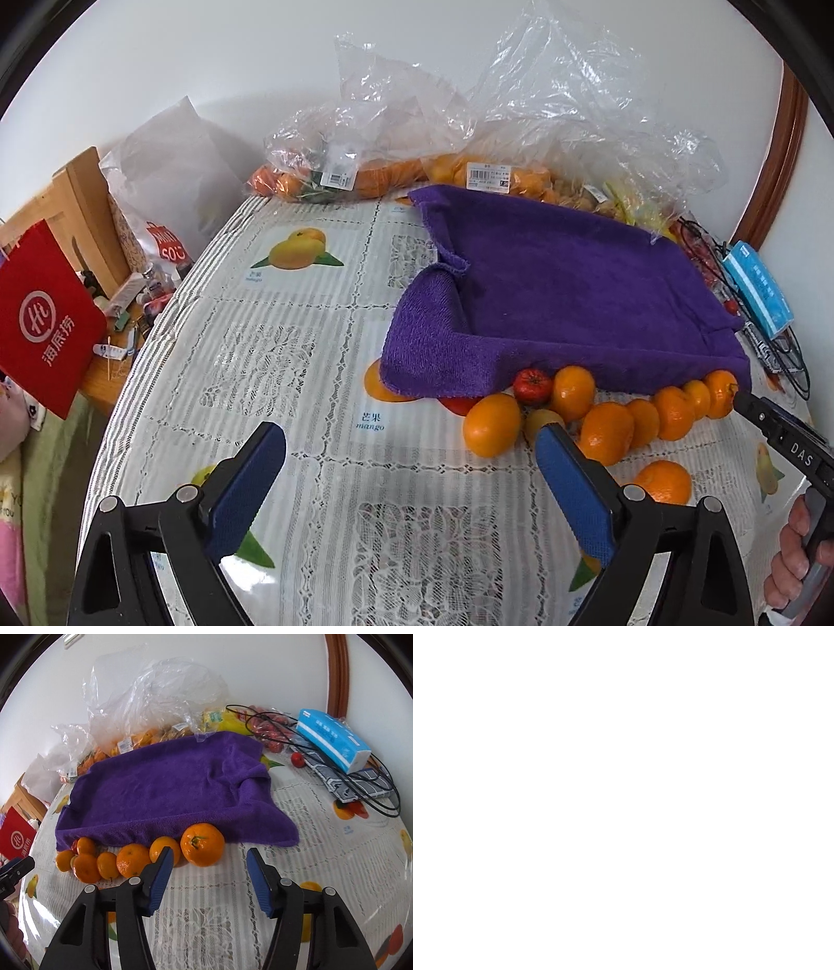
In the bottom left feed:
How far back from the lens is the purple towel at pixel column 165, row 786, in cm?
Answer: Somewhere near 25.2 cm.
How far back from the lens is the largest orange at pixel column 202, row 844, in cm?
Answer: Somewhere near 14.1 cm.
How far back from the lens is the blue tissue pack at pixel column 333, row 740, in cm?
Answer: Somewhere near 20.1 cm.
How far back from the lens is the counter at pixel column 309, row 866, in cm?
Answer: Somewhere near 14.0 cm.
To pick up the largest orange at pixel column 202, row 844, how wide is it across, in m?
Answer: 0.043 m or so.
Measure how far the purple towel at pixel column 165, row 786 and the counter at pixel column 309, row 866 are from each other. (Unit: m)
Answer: Roughly 0.235 m in a straight line.
